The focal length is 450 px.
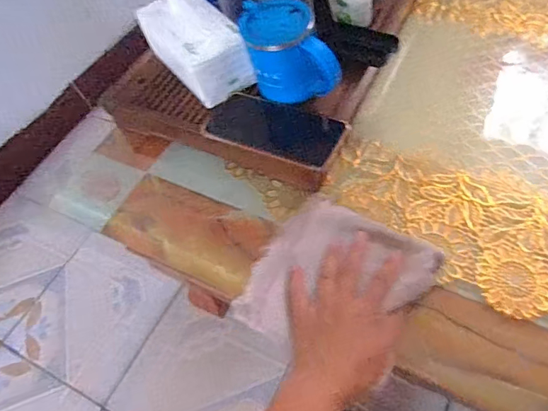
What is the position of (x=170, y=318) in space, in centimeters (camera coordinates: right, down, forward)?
(-21.4, 23.6, 99.8)

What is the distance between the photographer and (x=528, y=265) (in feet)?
1.489

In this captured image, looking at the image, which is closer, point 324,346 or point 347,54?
point 324,346

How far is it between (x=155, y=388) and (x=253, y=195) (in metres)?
0.553

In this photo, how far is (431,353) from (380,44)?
37.2 cm

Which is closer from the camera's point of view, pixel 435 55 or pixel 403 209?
pixel 403 209

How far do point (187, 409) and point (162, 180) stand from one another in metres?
0.517

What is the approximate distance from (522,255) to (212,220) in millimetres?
362

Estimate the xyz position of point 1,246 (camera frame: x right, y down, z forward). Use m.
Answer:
(-0.624, 0.090, 1.126)

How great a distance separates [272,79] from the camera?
0.521 m

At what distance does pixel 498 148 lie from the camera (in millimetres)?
531

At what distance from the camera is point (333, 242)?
19.17 inches

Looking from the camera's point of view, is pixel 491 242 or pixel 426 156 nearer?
pixel 491 242

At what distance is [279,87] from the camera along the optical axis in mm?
528

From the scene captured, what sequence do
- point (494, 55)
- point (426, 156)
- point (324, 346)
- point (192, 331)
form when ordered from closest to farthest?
1. point (324, 346)
2. point (426, 156)
3. point (494, 55)
4. point (192, 331)

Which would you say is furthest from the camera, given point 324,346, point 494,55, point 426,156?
point 494,55

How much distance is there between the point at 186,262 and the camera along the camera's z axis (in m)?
0.552

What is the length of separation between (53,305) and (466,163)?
95.1 centimetres

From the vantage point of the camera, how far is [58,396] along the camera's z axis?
3.144 ft

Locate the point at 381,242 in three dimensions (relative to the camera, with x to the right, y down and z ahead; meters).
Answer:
(0.118, 0.040, 0.480)

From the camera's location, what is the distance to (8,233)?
1151mm

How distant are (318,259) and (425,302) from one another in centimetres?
11.7

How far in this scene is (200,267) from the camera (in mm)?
542
